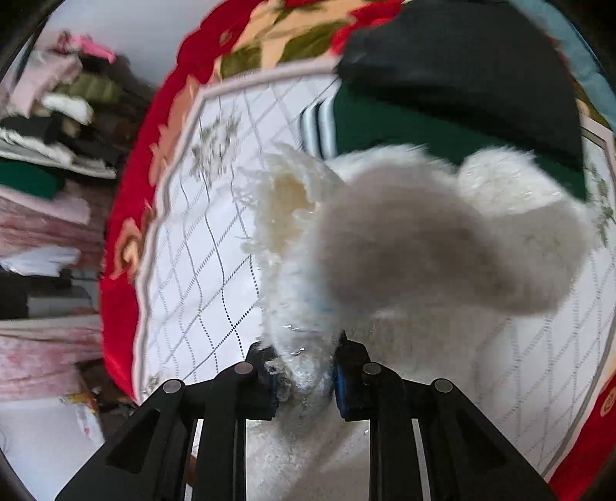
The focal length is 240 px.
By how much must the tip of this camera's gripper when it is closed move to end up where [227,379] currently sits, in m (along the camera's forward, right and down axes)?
(-0.061, -0.027, 0.002)

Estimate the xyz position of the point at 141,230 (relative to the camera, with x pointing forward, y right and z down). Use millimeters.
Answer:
(405, -343, -66)

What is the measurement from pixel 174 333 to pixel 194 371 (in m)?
0.073

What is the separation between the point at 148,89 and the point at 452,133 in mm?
1897

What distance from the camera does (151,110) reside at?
18.07 inches

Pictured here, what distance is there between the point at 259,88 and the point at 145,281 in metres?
0.416

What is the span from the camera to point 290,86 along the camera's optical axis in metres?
0.299

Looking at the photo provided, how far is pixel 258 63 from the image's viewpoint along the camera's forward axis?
1.098 feet

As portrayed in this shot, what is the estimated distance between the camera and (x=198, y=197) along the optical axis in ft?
1.128

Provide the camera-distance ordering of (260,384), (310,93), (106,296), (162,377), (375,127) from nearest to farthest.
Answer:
(260,384) < (375,127) < (310,93) < (162,377) < (106,296)

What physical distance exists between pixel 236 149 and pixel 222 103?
0.146 metres

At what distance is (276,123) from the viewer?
30.0 centimetres

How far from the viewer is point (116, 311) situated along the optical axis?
43.5 cm

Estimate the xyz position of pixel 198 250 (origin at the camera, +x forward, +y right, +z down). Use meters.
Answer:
(0.329, -0.161, -0.017)

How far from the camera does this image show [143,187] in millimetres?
421

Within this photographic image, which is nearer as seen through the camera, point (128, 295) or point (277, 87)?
point (277, 87)

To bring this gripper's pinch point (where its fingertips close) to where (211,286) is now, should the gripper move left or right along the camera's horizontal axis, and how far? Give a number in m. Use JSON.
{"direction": "left", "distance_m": 0.134}

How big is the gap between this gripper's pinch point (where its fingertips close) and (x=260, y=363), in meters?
0.051

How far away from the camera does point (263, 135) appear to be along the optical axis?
307 mm

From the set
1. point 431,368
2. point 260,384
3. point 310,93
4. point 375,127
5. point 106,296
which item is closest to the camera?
point 260,384

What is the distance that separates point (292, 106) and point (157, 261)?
348 millimetres

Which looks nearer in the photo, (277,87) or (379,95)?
(379,95)

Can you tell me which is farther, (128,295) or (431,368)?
(128,295)

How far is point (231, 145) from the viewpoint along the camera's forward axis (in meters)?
0.330

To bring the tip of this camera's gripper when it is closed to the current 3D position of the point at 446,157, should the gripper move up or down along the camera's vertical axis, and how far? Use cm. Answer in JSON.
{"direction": "up", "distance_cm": 12.6}

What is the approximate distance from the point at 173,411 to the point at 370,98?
0.261 m

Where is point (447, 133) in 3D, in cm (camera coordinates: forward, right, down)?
(15.8, 12.5, -11.3)
